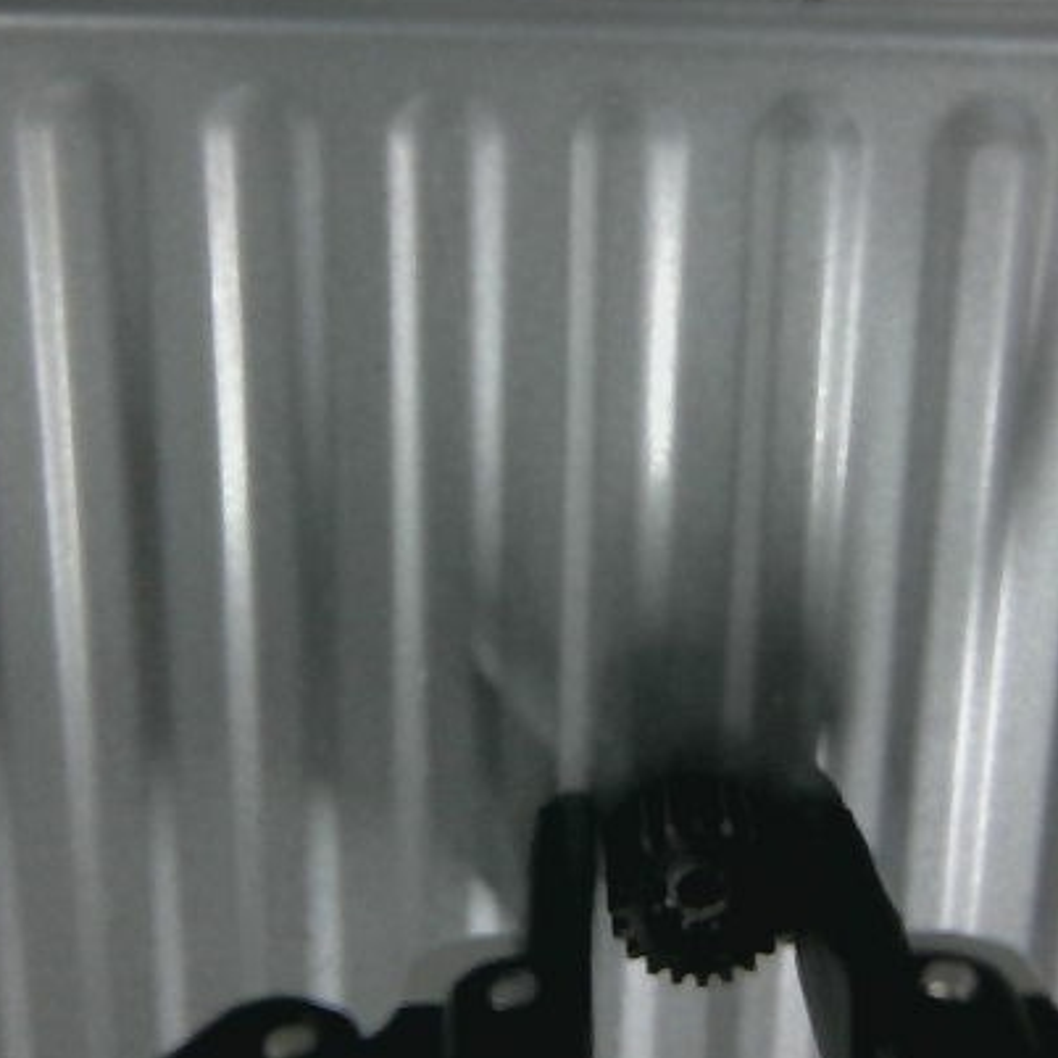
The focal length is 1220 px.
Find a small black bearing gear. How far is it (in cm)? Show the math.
Pixel: (693, 838)
Edges: (688, 774), (701, 984)
Span in pixels = √((701 - 688)² + (984 - 774)²) = 210 px
Real span ≈ 2.3 cm
Depth = focal length × real span / span in pixels = 1220 × 2.3 / 210 = 13.4 cm
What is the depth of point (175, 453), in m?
0.14
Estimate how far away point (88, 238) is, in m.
0.14
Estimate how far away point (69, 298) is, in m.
0.14
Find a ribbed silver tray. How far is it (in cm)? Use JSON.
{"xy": [430, 327], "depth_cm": 14.0}
